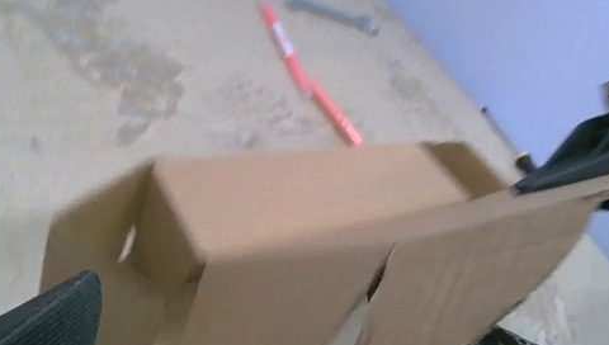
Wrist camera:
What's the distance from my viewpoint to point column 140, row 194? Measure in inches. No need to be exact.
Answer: around 8 inches
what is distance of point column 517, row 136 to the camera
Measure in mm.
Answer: around 808 millimeters
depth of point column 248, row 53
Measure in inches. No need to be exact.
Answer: around 20 inches
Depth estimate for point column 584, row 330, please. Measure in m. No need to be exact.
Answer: around 0.55 meters
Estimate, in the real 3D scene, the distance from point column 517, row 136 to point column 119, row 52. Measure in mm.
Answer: around 606 millimeters
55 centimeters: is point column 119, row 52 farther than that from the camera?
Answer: no
